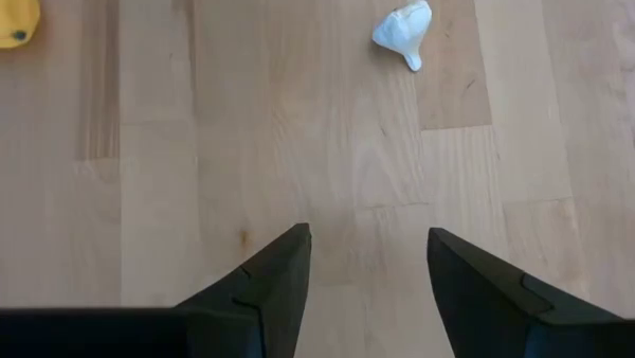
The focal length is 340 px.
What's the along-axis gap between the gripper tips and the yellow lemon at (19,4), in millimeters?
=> Around 121 millimeters.
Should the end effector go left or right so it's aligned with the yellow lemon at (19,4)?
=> Left.
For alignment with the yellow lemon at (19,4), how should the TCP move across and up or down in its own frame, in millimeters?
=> Left 194 millimeters; up 81 millimeters.
